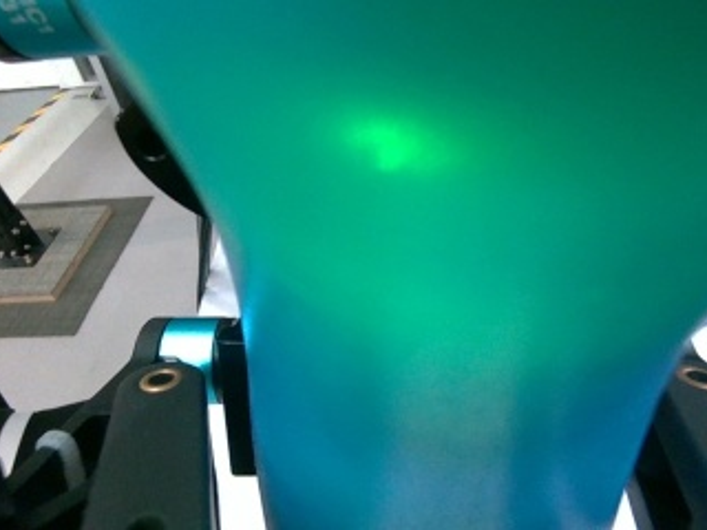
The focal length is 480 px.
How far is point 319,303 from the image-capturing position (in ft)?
0.178

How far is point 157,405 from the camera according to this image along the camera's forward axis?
6.9cm

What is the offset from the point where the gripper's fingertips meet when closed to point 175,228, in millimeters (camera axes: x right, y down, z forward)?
(-589, -125, 1449)

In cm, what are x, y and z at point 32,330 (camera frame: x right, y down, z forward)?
(-87.5, 17.8, 128.8)

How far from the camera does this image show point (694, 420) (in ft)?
0.213

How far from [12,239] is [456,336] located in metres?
1.764

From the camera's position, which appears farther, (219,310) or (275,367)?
(219,310)

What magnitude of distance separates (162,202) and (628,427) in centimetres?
177.8

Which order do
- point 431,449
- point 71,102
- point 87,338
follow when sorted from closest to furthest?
point 431,449 < point 87,338 < point 71,102

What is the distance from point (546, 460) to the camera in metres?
0.061

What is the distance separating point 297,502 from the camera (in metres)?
0.073

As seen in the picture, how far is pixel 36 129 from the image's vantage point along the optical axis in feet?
7.343

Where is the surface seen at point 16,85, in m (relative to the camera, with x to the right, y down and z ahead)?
(-1.928, -1.031, 2.702)

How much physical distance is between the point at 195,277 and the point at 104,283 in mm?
276

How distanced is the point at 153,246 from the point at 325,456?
1571 millimetres

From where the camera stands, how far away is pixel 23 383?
3.811 ft

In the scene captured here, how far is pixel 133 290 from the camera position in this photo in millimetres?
1367

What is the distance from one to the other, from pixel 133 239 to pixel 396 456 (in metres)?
1.644

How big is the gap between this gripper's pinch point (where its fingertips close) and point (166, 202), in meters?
1.711

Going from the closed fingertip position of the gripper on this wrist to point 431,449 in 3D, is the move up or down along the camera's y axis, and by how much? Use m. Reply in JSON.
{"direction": "down", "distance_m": 0.017}

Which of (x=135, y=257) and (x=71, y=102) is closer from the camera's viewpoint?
(x=135, y=257)

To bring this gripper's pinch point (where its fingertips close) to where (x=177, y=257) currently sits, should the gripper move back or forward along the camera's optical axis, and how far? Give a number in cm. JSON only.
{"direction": "forward", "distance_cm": 133.8}

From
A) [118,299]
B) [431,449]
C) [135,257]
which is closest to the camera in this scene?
[431,449]

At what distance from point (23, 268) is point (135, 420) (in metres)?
1.696

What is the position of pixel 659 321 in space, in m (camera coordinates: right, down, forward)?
(0.033, 0.006, 0.052)

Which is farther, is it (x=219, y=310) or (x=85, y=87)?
(x=85, y=87)

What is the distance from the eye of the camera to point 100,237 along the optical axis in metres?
1.562
